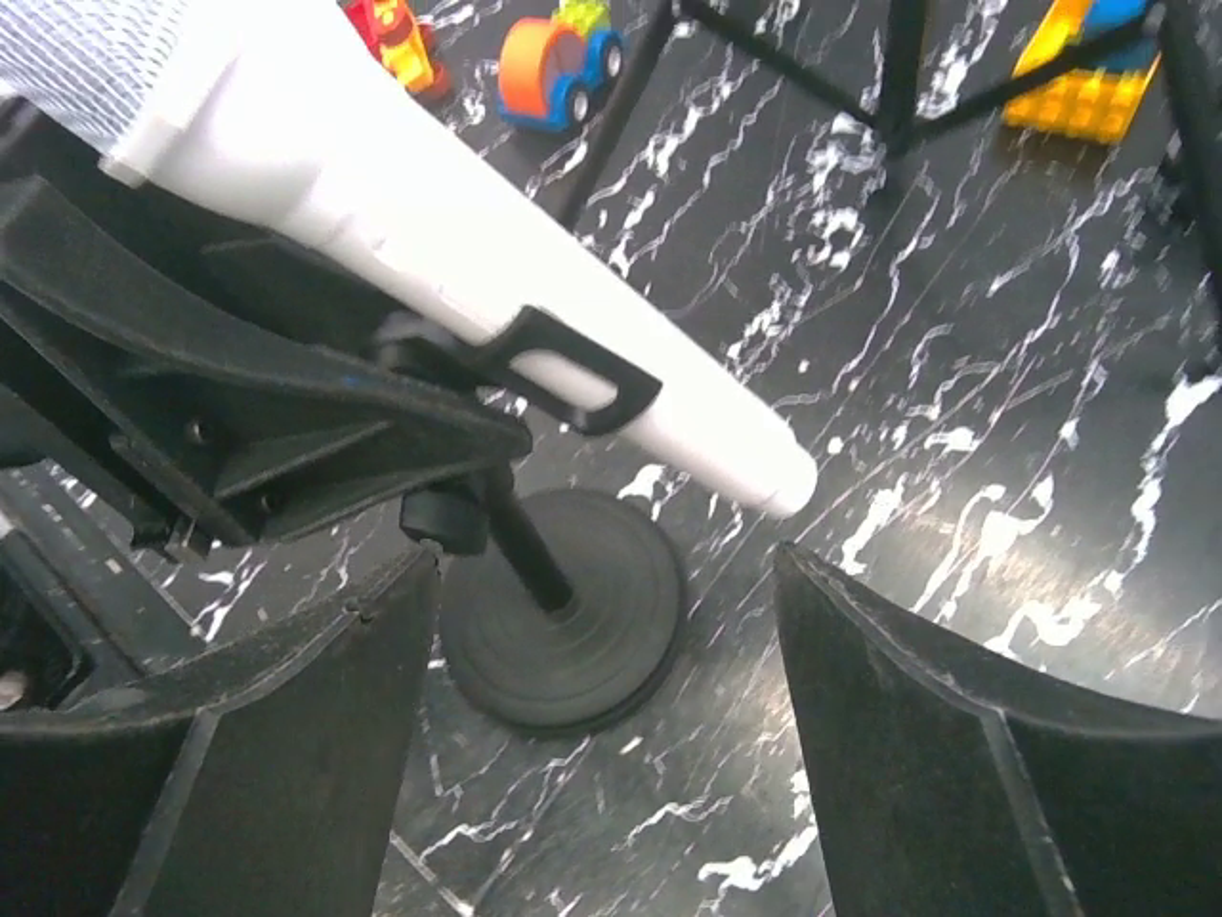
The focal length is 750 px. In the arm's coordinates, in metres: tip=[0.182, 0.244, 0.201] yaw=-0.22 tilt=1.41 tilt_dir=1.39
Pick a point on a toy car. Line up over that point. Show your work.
Toy car: pixel (562, 58)
Spot straight below the gripper: (708, 746)
Gap right in the picture ≈ -0.063 m
Gap up in the picture ≈ 0.420 m
Picture right, in the arm's axes = (cos(yaw), sin(yaw)) = (cos(-0.22), sin(-0.22)) = (0.976, -0.218)
Picture up, in the arm's axes = (-sin(yaw), cos(yaw)) = (0.218, 0.976)
Move = gap right · picture right + gap up · picture up = -0.063 · (0.976, -0.218) + 0.420 · (0.218, 0.976) = (0.030, 0.424) m
Target = tip + move = (0.182, 0.244) + (0.030, 0.424) = (0.212, 0.668) m
Distance to move = √(0.030² + 0.424²) = 0.425 m
Lined up before the move (within 0.02 m)? 0.425 ≥ 0.02, so no
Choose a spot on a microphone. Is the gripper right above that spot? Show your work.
Microphone: pixel (252, 106)
Spot straight below the gripper: (708, 746)
Gap right in the picture ≈ -0.041 m
Gap up in the picture ≈ 0.049 m
Picture right, in the arm's axes = (cos(yaw), sin(yaw)) = (cos(-0.22), sin(-0.22)) = (0.976, -0.218)
Picture up, in the arm's axes = (-sin(yaw), cos(yaw)) = (0.218, 0.976)
Move = gap right · picture right + gap up · picture up = -0.041 · (0.976, -0.218) + 0.049 · (0.218, 0.976) = (-0.029, 0.057) m
Target = tip + move = (0.182, 0.244) + (-0.029, 0.057) = (0.153, 0.301) m
Distance to move = √((-0.029)² + 0.057²) = 0.064 m
Lined up (within 0.02 m)? 0.064 ≥ 0.02, so no
